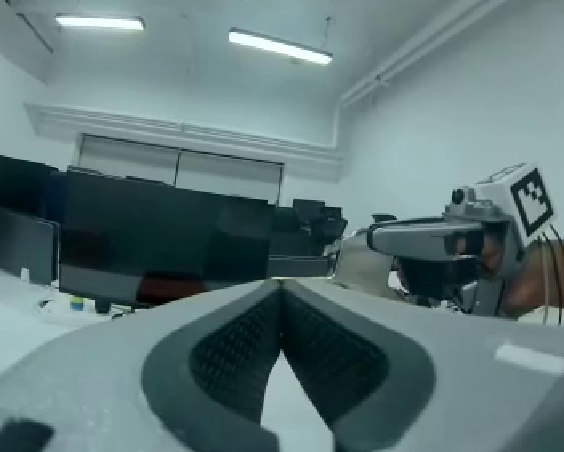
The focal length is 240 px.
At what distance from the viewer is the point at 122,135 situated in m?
3.272

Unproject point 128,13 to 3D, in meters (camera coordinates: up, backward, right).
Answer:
(2.723, -2.094, -2.125)

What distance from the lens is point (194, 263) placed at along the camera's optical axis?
686mm

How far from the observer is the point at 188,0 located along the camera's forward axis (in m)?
1.965

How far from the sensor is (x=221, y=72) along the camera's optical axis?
3269 mm

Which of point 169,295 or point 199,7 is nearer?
point 169,295

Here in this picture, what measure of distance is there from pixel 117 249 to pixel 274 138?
3154 mm

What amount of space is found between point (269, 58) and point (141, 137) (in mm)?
2348

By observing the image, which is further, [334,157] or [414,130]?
[334,157]

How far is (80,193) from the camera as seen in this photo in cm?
56.2

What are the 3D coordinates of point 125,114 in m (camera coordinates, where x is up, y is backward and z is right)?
(1.485, -2.832, -2.264)

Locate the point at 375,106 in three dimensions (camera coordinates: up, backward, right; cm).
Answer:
(172.3, -315.7, 142.5)

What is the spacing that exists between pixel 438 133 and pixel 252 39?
2244mm

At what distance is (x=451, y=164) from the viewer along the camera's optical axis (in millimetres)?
2050

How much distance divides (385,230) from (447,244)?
0.177 ft

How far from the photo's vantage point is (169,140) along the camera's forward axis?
3250 millimetres

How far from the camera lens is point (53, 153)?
296.2cm

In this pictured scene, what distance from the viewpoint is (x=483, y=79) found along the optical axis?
61.15 inches

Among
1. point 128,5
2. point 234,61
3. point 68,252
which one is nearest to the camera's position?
point 68,252

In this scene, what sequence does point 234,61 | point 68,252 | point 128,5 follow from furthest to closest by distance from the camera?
point 234,61, point 128,5, point 68,252

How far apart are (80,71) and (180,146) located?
2.253 m

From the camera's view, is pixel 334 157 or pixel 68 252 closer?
pixel 68 252

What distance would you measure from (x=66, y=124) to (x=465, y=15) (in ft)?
17.992
